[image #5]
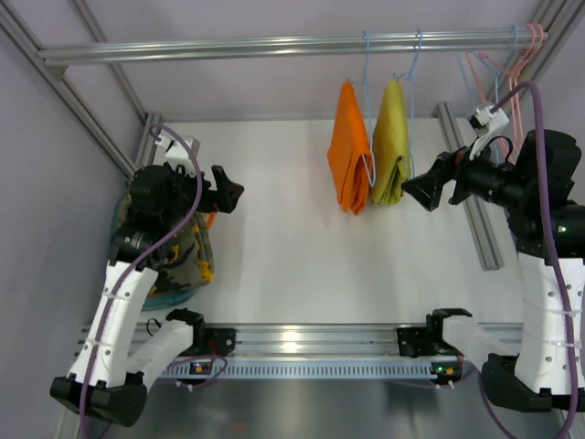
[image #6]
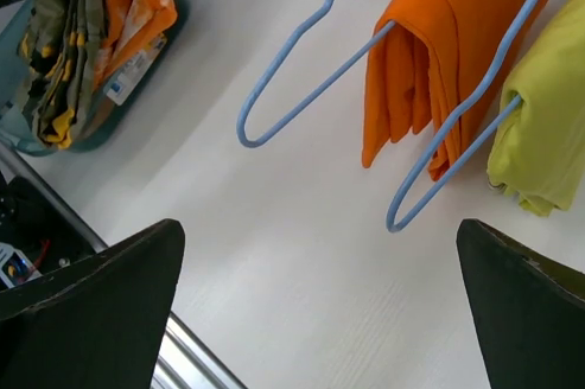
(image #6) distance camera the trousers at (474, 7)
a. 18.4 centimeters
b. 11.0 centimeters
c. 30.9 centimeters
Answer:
c
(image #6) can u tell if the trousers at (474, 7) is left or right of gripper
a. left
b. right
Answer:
b
